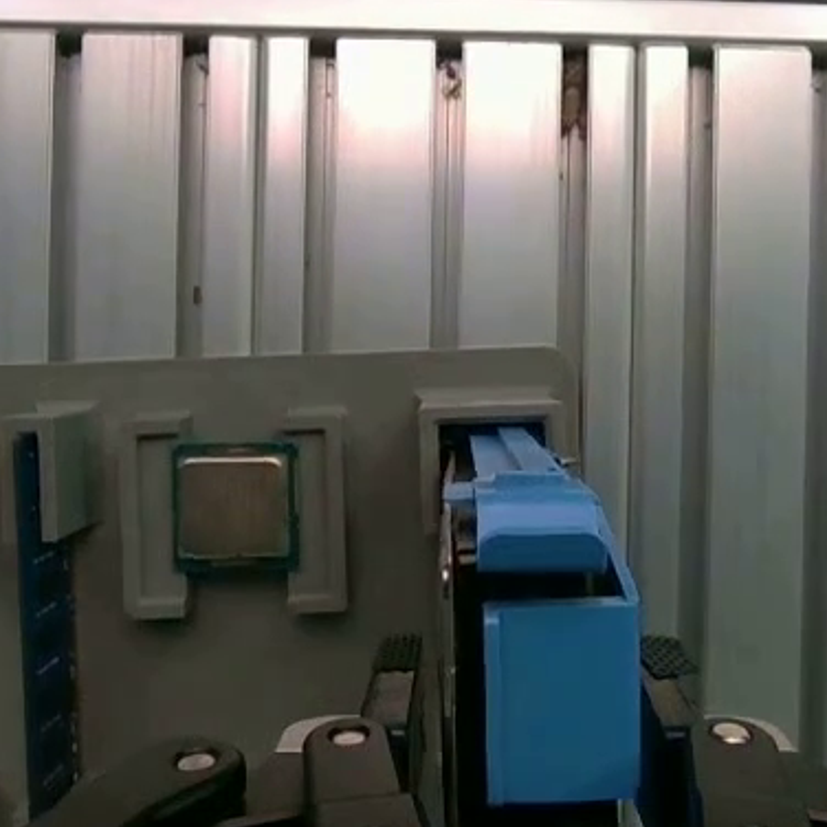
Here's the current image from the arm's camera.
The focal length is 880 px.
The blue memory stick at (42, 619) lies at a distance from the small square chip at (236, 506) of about 6.2 centimetres.
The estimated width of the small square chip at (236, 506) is 3.6 centimetres.
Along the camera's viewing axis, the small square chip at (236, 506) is 25.1 centimetres out.
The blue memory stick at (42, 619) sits 24.4 centimetres from the camera.
